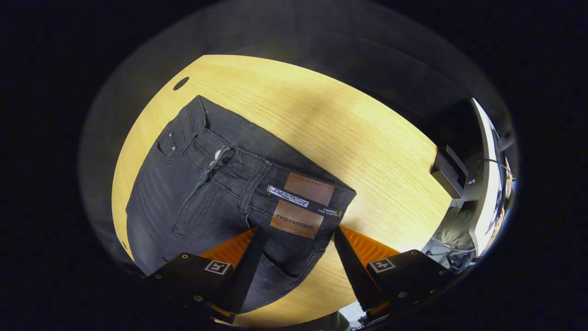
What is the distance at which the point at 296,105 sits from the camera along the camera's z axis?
0.18 meters

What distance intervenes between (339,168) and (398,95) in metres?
0.72

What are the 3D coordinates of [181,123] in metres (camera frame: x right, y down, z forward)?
(-0.192, -0.088, 0.180)

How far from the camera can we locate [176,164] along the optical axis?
162mm

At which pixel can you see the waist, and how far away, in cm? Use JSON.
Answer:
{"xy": [257, 184], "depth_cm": 14.7}

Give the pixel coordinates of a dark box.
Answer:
[448, 170]

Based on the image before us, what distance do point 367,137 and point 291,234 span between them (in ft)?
0.50

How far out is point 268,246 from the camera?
0.13 meters

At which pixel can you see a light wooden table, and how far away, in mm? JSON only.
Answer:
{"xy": [321, 120], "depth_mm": 169}

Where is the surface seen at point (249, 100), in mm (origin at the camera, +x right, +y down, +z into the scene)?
(-67, -113, 185)

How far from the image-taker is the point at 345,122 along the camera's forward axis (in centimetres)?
16.7

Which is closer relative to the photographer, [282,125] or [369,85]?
[282,125]

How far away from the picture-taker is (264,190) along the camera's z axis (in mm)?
144

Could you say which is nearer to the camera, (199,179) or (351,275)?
(351,275)

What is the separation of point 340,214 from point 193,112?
27.2 cm

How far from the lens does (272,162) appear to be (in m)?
0.15

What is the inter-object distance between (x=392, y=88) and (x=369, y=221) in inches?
28.74

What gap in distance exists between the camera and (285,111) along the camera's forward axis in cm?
17.6

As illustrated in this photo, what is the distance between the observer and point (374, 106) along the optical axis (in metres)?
0.17

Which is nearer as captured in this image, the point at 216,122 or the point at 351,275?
the point at 351,275
